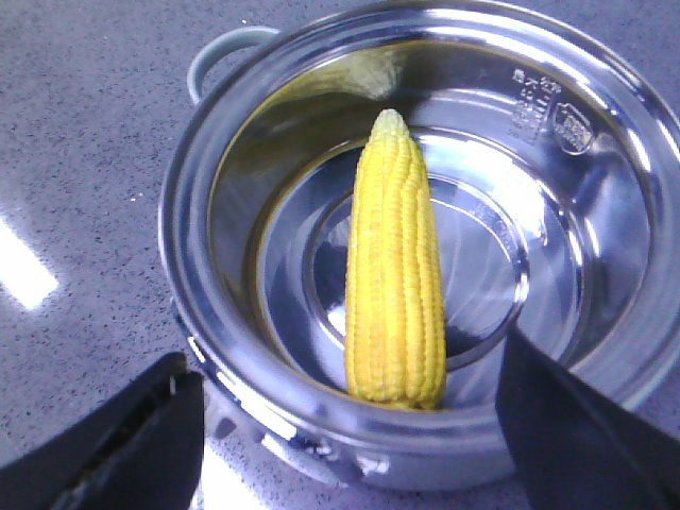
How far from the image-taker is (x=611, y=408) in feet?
0.28

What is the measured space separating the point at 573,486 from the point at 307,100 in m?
0.25

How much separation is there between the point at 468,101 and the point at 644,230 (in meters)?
0.12

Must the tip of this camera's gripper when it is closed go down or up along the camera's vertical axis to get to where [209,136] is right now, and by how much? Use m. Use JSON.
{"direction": "up", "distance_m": 0.085}

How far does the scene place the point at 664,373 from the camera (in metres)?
0.20

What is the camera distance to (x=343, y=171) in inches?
13.17

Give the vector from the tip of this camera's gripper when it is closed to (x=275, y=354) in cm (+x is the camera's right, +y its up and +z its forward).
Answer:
(-2.8, -1.4, 9.8)

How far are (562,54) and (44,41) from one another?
0.46 metres

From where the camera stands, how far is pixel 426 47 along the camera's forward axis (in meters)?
0.28

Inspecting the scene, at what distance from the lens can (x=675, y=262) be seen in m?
0.21

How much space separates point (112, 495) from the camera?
7.7 cm

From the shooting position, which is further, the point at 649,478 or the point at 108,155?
the point at 108,155

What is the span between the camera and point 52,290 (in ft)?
1.23

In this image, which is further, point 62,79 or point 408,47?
point 62,79

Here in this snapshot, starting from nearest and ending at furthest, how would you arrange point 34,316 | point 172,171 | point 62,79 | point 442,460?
point 442,460 < point 172,171 < point 34,316 < point 62,79

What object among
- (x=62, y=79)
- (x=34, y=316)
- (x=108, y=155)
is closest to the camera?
(x=34, y=316)

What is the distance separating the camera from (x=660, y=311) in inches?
7.84

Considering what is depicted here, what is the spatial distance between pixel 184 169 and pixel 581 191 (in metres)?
0.21

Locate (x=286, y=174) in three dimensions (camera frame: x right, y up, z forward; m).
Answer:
(-0.030, 0.041, 0.315)

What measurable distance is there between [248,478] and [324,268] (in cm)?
13.0

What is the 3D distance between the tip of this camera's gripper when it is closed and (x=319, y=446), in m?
0.09

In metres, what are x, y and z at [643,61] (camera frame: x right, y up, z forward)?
(0.248, 0.147, 0.427)

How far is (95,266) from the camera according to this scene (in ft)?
1.25

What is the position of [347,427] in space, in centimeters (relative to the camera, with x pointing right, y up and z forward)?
(0.4, -6.6, 18.7)

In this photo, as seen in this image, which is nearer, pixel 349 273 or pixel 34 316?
pixel 349 273

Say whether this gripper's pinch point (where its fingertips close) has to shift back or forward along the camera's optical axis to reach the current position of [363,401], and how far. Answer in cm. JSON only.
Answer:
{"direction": "forward", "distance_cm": 8.2}

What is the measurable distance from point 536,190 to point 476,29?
0.323 feet
